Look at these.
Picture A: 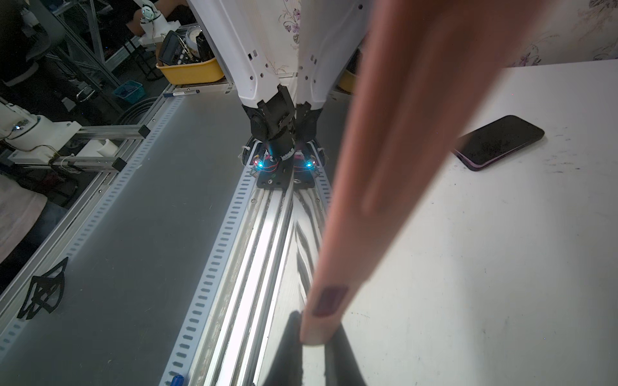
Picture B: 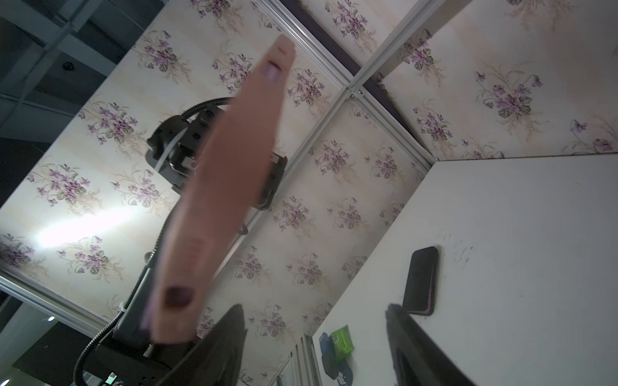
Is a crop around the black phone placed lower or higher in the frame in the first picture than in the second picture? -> higher
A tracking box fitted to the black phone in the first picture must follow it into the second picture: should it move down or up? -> down
